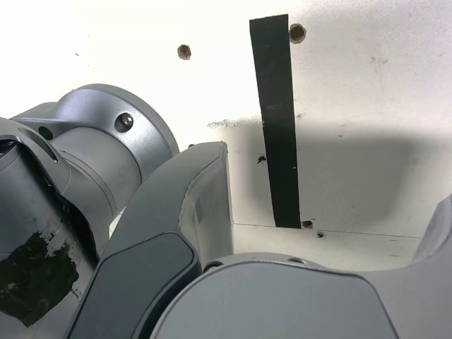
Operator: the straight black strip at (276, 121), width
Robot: It's about 1.9 centimetres across.
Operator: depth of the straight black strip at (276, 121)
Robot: It's roughly 17.0 centimetres from the lens.
